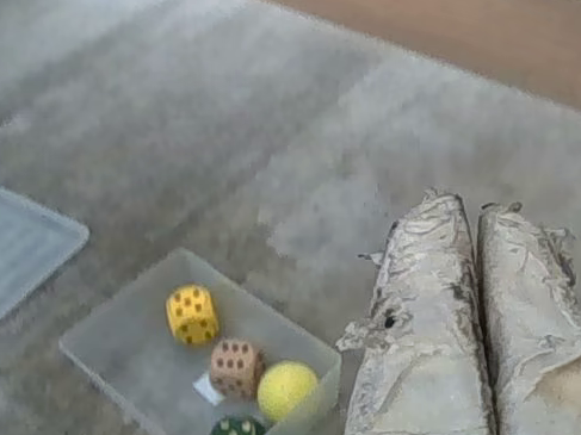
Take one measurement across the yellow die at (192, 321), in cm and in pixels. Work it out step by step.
Actual size ≈ 7.1 cm
Opposite edges: (182, 286), (200, 344)
Apparent size = √((200 − 182)² + (344 − 286)²) = 61 px
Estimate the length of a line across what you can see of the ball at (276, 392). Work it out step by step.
Actual size ≈ 6.6 cm
Opposite edges: (260, 409), (305, 365)
Apparent size = √((305 − 260)² + (409 − 365)²) = 63 px
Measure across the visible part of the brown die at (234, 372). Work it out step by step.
Actual size ≈ 6.4 cm
Opposite edges: (228, 396), (244, 339)
Apparent size = √((244 − 228)² + (396 − 339)²) = 59 px
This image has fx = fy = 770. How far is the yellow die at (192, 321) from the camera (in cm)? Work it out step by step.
Distance = focal length × actual size ÷ apparent size = 770 × 7.1 ÷ 61 = 89.6 cm
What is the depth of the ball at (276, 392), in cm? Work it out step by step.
Distance = focal length × actual size ÷ apparent size = 770 × 6.6 ÷ 63 = 80.7 cm
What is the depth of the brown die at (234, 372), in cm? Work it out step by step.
Distance = focal length × actual size ÷ apparent size = 770 × 6.4 ÷ 59 = 83.5 cm
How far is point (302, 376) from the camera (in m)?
0.812
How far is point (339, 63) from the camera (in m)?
1.299
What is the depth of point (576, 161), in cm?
110.1
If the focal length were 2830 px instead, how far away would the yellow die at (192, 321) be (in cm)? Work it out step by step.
Distance = focal length × actual size ÷ apparent size = 2830 × 7.1 ÷ 61 = 329.4 cm
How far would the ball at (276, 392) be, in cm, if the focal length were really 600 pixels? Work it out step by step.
Distance = focal length × actual size ÷ apparent size = 600 × 6.6 ÷ 63 = 62.9 cm
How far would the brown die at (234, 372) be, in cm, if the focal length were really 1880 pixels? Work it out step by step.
Distance = focal length × actual size ÷ apparent size = 1880 × 6.4 ÷ 59 = 203.9 cm
